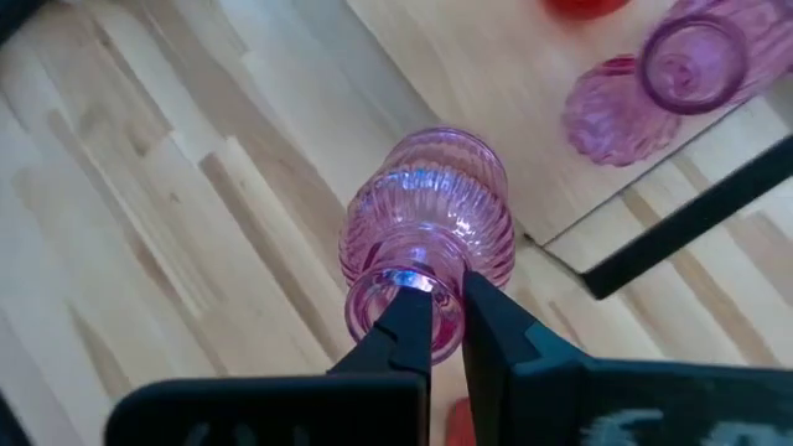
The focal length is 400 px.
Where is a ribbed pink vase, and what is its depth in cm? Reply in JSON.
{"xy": [428, 231], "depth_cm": 11.2}
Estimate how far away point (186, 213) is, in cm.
36.2
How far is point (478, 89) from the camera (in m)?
0.27
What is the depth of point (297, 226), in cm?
34.4
